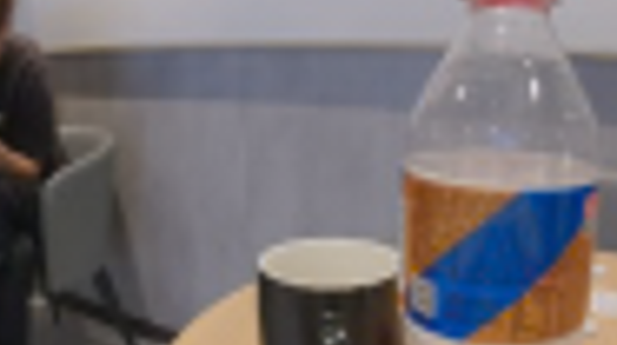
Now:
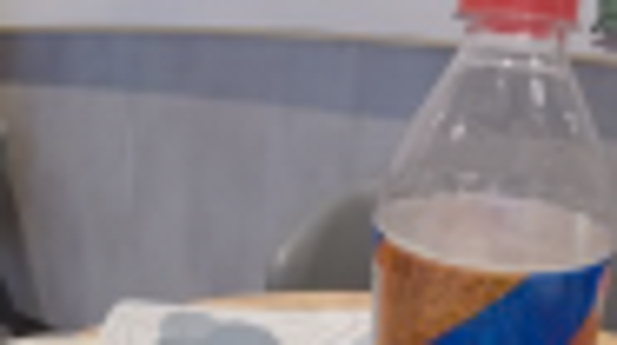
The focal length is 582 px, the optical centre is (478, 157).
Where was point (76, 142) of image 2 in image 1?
[186, 150]
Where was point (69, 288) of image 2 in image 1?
[177, 287]
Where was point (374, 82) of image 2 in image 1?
hidden
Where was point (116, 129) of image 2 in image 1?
[227, 137]
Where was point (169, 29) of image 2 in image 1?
[278, 45]
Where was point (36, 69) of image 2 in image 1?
[143, 85]
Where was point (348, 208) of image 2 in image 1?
hidden
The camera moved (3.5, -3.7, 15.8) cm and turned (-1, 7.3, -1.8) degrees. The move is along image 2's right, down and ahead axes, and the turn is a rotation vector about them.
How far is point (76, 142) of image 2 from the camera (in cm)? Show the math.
Same point in image 1: (186, 150)
Lens distortion: too large to triangulate
Estimated depth ≈ 134.9 cm
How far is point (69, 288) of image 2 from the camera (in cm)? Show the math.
Same point in image 1: (177, 287)
Lens distortion: too large to triangulate
Estimated depth ≈ 143.0 cm
